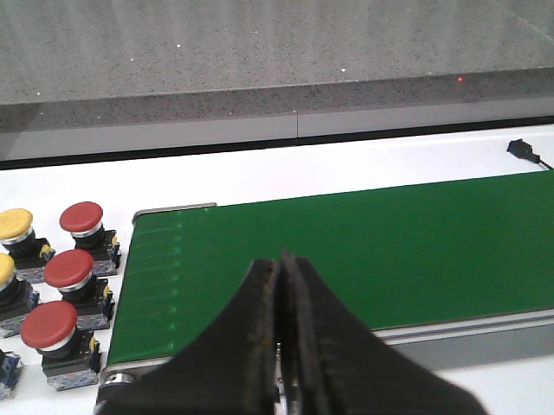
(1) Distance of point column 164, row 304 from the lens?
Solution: Approximately 32.6 centimetres.
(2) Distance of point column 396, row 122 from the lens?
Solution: Approximately 59.8 centimetres.
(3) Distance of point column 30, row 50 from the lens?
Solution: Approximately 64.6 centimetres.
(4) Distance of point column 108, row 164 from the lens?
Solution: Approximately 58.0 centimetres.
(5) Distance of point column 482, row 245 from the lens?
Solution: Approximately 35.9 centimetres.
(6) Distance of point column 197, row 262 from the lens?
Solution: Approximately 35.7 centimetres.
